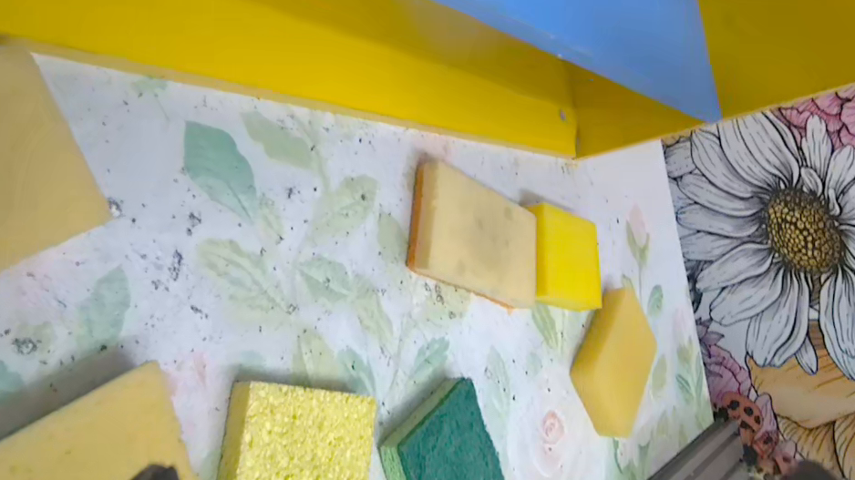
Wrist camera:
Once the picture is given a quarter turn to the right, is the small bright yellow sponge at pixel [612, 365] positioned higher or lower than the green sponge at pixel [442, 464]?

lower

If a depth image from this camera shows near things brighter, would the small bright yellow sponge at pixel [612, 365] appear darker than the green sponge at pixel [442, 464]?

yes

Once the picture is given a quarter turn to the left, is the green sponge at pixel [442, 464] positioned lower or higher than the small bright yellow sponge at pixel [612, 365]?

lower

